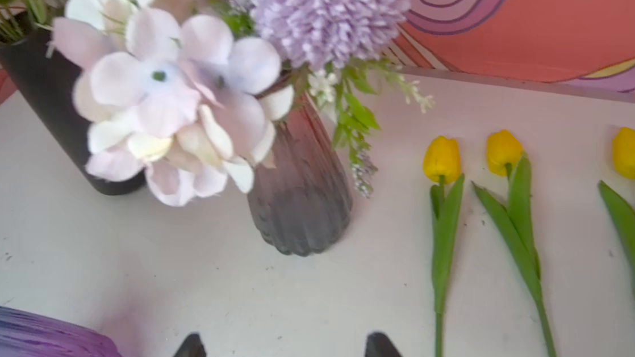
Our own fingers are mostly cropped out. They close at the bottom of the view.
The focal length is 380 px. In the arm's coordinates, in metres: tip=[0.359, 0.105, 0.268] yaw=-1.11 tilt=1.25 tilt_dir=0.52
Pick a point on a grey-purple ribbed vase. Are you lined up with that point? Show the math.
Grey-purple ribbed vase: at (300, 204)
Spot straight below the gripper: below the picture
Error right in the picture ~ -0.020 m
Error up in the picture ~ 0.171 m
Picture right, in the arm's axes = (cos(yaw), sin(yaw)) = (cos(-1.11), sin(-1.11)) = (0.445, -0.896)
Picture up, in the arm's axes = (-sin(yaw), cos(yaw)) = (0.896, 0.445)
Move = error right * picture right + error up * picture up = -0.020 * (0.445, -0.896) + 0.171 * (0.896, 0.445) = (0.144, 0.094) m
Target = tip + move = (0.359, 0.105) + (0.144, 0.094) = (0.503, 0.199) m
Distance to move = sqrt(0.144**2 + 0.094**2) = 0.172 m
Lined up (within 0.02 m)? 0.172 >= 0.02, so no
